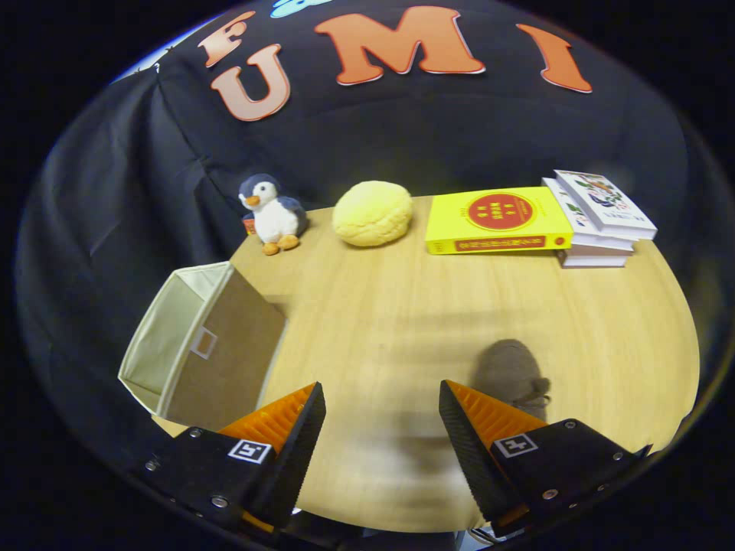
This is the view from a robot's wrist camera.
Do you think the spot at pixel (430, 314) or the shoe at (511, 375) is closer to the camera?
the shoe at (511, 375)
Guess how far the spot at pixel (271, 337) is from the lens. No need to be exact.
39 centimetres
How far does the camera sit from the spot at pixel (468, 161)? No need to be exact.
57 centimetres
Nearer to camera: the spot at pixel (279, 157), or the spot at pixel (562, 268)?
the spot at pixel (562, 268)
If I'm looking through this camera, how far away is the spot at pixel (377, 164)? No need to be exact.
67 centimetres
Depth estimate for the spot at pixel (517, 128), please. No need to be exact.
43 centimetres
